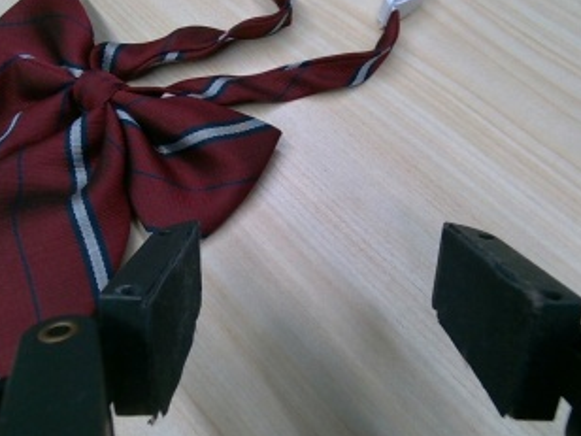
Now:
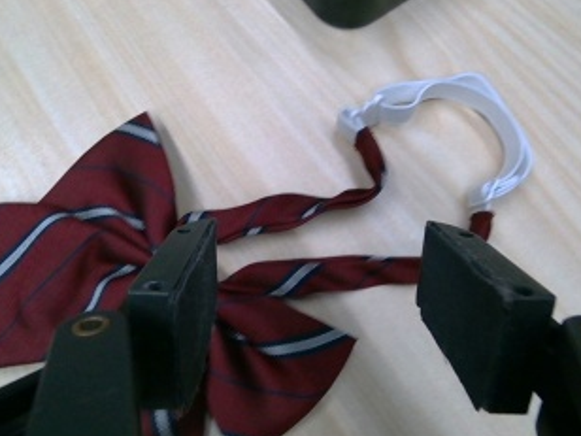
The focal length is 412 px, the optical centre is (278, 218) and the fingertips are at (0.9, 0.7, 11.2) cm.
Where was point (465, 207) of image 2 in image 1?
[376, 29]
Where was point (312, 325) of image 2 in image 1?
[231, 115]
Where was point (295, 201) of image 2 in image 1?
[204, 31]
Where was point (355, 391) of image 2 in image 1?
[291, 187]
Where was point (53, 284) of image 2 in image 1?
out of view
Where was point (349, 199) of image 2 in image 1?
[256, 25]
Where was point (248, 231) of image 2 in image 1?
[165, 55]
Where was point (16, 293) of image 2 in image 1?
out of view
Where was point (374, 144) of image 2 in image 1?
out of view
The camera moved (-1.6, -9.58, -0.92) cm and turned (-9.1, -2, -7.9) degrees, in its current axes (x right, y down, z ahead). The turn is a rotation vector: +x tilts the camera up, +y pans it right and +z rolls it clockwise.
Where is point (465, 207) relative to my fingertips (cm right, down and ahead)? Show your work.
In image 1: (376, 29)
Lens distortion: small
Corrected for the turn = (376, 29) rotated by (9.1, 2, 7.9) degrees = (433, -41)
Disparity in y = -41 − 207 = -248 px
Pixels from centre = -41 − 218 = -259 px
Depth = (focal length × move down − pixels from centre × move ahead) / disparity = (412 × (-9.58) − (-259) × (-0.92)) / (-248) = (-3946.96 − 238.28) / (-248) = -4185.24 / (-248) = 16.9 cm
Right of the camera = (x − centre x) × depth / focal length = (465 − 278) × 16.9 / 412 = 7.7 cm
Down from the camera = (y − centre y) × depth / focal length = (207 − 218) × 16.9 / 412 = -0.5 cm
Offset = (right, down, depth) − fingertips = (7.7, -0.5, 16.9) − (0.9, 0.7, 11.2) = (6.8, -1.2, 5.7) cm
Between the fingers? no
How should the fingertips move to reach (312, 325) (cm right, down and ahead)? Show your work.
In image 1: (231, 115)
Lens distortion: small
Corrected for the turn = (231, 115) rotated by (9.1, 2, 7.9) degrees = (263, 38)
Disparity in y = 38 − 325 = -287 px
Pixels from centre = 38 − 218 = -180 px
Depth = (focal length × move down − pixels from centre × move ahead) / disparity = (412 × (-9.58) − (-180) × (-0.92)) / (-287) = (-3946.96 − 165.6) / (-287) = -4112.56 / (-287) = 14.3 cm
Right of the camera = (x − centre x) × depth / focal length = (312 − 278) × 14.3 / 412 = 1.2 cm
Down from the camera = (y − centre y) × depth / focal length = (325 − 218) × 14.3 / 412 = 3.7 cm
Offset = (right, down, depth) − fingertips = (1.2, 3.7, 14.3) − (0.9, 0.7, 11.2) = (0.3, 3.0, 3.1) cm
Between the fingers? no
